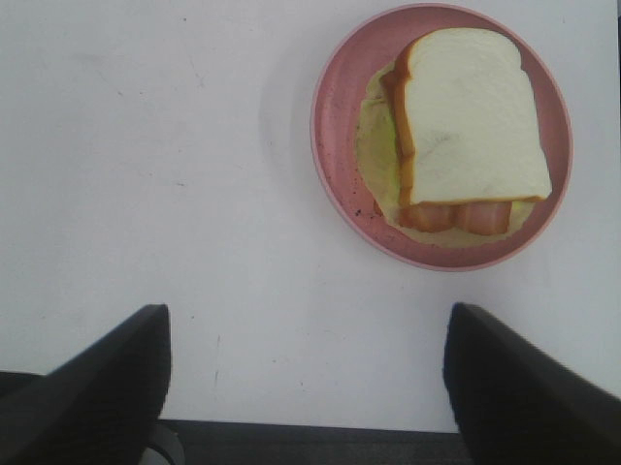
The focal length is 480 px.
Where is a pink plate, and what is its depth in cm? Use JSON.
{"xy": [335, 126], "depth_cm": 37.7}
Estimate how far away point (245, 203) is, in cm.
36.7
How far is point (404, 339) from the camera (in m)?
0.370
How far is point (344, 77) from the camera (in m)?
0.380
